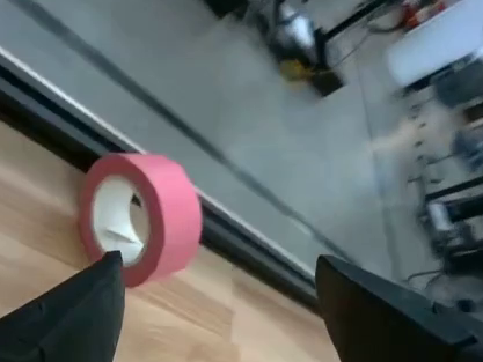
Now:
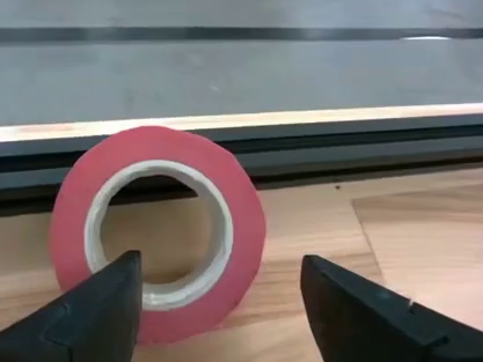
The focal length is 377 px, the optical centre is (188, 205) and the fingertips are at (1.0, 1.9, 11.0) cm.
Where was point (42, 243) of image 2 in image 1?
[68, 186]
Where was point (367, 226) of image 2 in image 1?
[235, 297]
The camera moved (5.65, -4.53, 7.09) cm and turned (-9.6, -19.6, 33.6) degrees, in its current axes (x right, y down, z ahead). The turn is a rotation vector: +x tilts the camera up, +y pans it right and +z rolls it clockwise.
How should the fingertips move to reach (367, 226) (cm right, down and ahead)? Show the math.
Match in image 1: (235, 297)
Lens distortion: small
Corrected for the turn = (235, 297) rotated by (9.6, 19.6, -33.6) degrees = (399, 157)
Shift in y = 157 − 226 = -69 px
Pixels from centre = 157 − 205 = -48 px
Depth = (focal length × move down − pixels from centre × move ahead) ÷ shift = (377 × (-4.53) − (-48) × 7.09) ÷ (-69) = (-1707.81 − (-340.32)) ÷ (-69) = -1367.49 ÷ (-69) = 19.8 cm
Right of the camera = (x − centre x) × depth ÷ focal length = (367 − 188) × 19.8 ÷ 377 = 9.4 cm
Down from the camera = (y − centre y) × depth ÷ focal length = (226 − 205) × 19.8 ÷ 377 = 1.1 cm
Offset = (right, down, depth) − fingertips = (9.4, 1.1, 19.8) − (1.0, 1.9, 11.0) = (8.4, -0.8, 8.8) cm
Is that point where the fingertips would close? no
